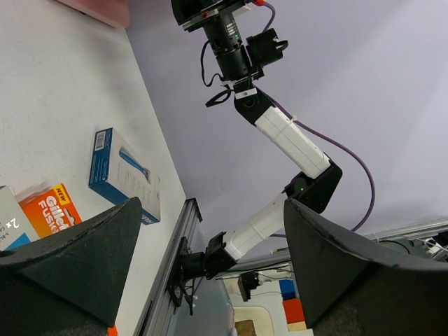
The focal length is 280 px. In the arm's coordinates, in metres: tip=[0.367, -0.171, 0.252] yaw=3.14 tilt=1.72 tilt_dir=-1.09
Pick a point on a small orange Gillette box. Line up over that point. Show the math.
Small orange Gillette box: pixel (52, 213)
Where the gripper would land: left of the picture
Gap right in the picture ≈ 0.025 m
Gap up in the picture ≈ 0.135 m
Picture right, in the arm's axes = (cos(yaw), sin(yaw)) = (cos(3.14), sin(3.14)) = (-1.000, 0.002)
Picture up, in the arm's axes = (-sin(yaw), cos(yaw)) = (-0.002, -1.000)
Move = gap right × picture right + gap up × picture up = 0.025 × (-1.000, 0.002) + 0.135 × (-0.002, -1.000) = (-0.025, -0.135) m
Goal = tip + move = (0.367, -0.171) + (-0.025, -0.135) = (0.342, -0.306) m
Distance to move = √((-0.025)² + (-0.135)²) = 0.137 m
Lined up already (within 0.02 m)? 0.137 ≥ 0.02, so no
